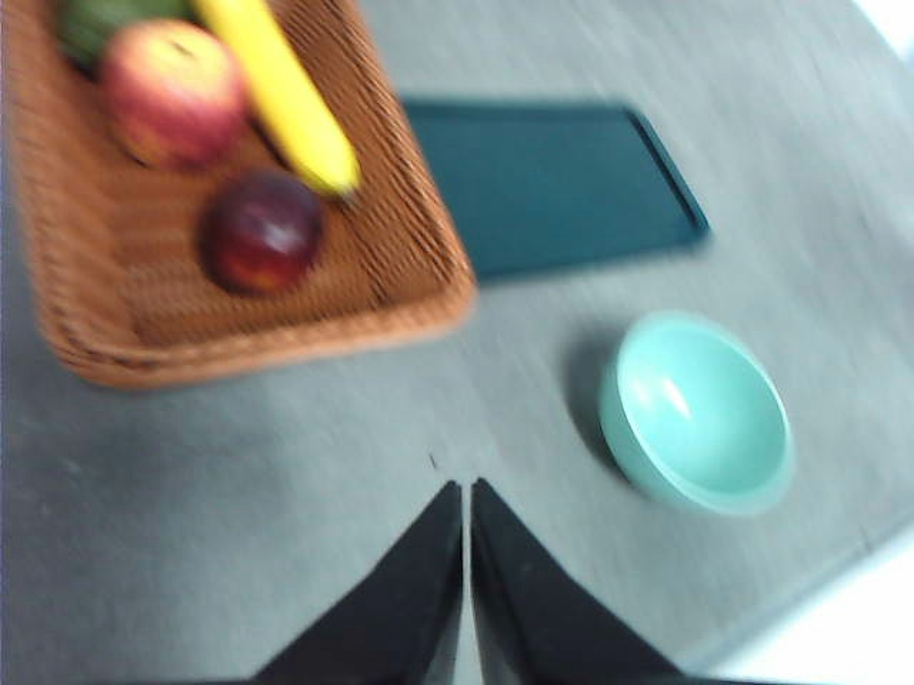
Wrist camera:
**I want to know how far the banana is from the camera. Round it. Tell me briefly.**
Close to 37 cm.

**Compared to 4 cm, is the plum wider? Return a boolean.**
true

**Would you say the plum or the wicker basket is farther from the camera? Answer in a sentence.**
That would be the wicker basket.

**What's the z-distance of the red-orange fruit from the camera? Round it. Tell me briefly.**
About 32 cm.

